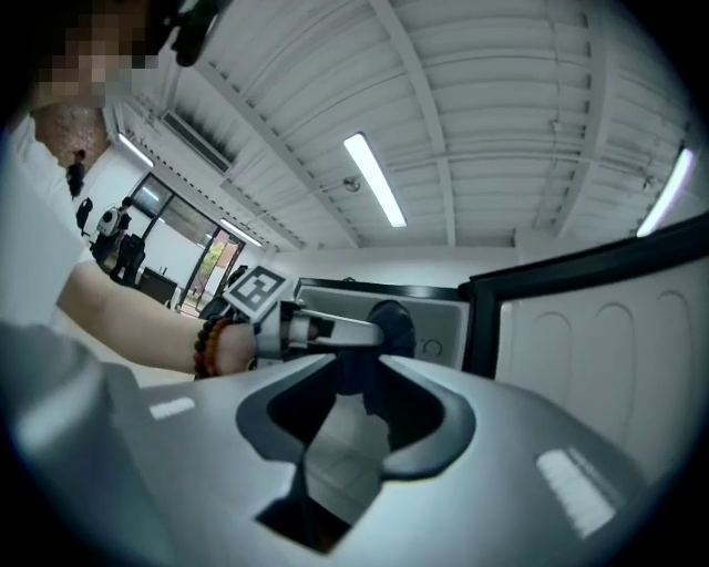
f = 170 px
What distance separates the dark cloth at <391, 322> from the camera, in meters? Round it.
0.18 m
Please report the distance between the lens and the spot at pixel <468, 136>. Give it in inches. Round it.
42 in
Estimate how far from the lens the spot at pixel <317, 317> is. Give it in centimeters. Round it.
17 cm
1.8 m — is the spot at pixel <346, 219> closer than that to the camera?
no
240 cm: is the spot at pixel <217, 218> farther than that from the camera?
yes
